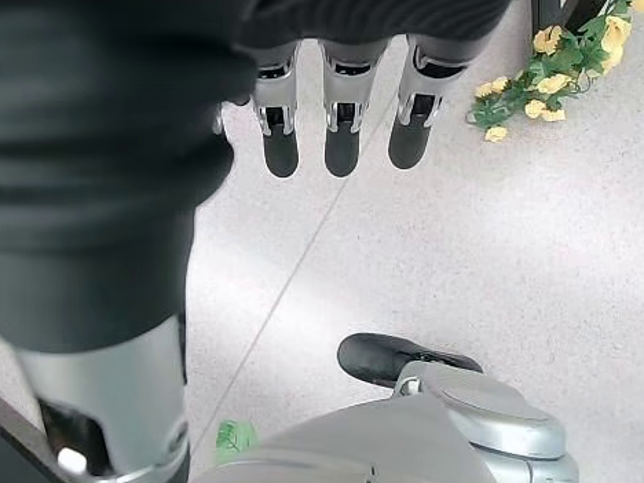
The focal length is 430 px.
Question: Camera distance of the point at <416, 269>?
a: 0.623 m
b: 0.338 m
c: 0.183 m
Answer: a

Question: Please tell me the depth of the point at <295, 266> as seen from the camera.
a: 0.652 m
b: 0.330 m
Answer: a

Question: i need the depth for the point at <428, 164>
a: 0.652 m
b: 2.422 m
c: 1.564 m
d: 1.010 m
Answer: a

Question: 0.34 m: is the point at <546, 263> farther than that from the camera?
a: Yes
b: No
Answer: a

Question: Quick one: depth of the point at <130, 432>?
a: 0.264 m
b: 0.035 m
c: 0.069 m
d: 0.135 m
Answer: c

Question: I want to know how far the point at <6, 366> is from the camera.
a: 0.359 m
b: 0.185 m
c: 0.693 m
d: 0.096 m
Answer: c

Question: Estimate the real-world distance between the point at <428, 164> and the point at <165, 263>.
a: 0.627 m
b: 1.165 m
Answer: a

Question: How much distance lies between the point at <416, 269> and the point at <295, 266>, point to point?
a: 0.039 m
b: 0.175 m
c: 0.019 m
d: 0.083 m
Answer: b

